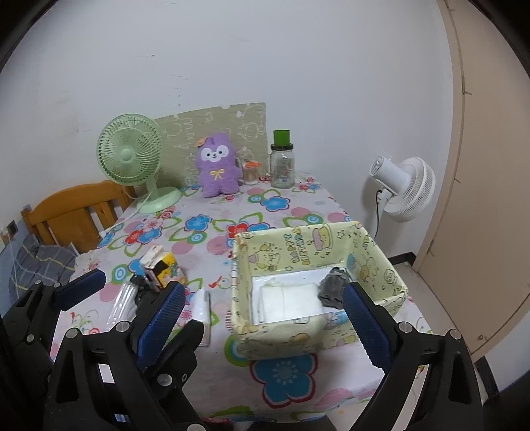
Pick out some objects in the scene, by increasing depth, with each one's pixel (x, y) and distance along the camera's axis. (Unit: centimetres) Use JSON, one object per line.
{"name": "clear plastic package", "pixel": [124, 307], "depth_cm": 25.3}
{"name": "dark gray cloth", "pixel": [331, 288], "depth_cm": 26.0}
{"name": "white folded cloth", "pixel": [280, 302], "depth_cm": 26.2}
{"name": "yellow small box", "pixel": [161, 266], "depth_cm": 28.6}
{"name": "green desk fan", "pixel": [129, 149], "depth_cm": 43.1}
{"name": "glass jar", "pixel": [282, 158], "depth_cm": 60.6}
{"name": "purple plush toy", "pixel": [215, 157], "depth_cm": 61.3}
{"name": "white fan", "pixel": [408, 187], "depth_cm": 62.9}
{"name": "glass jar", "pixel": [250, 169], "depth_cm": 66.4}

